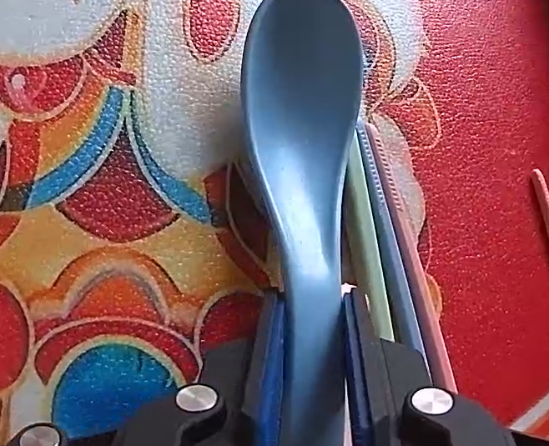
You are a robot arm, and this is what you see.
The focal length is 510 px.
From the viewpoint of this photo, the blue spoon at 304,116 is 136 mm away.
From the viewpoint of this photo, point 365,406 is 85 mm away.
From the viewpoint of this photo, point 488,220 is 176 mm away.
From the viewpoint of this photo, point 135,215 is 126 mm away.
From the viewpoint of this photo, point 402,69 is 174 mm away.
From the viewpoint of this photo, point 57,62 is 124 mm away.
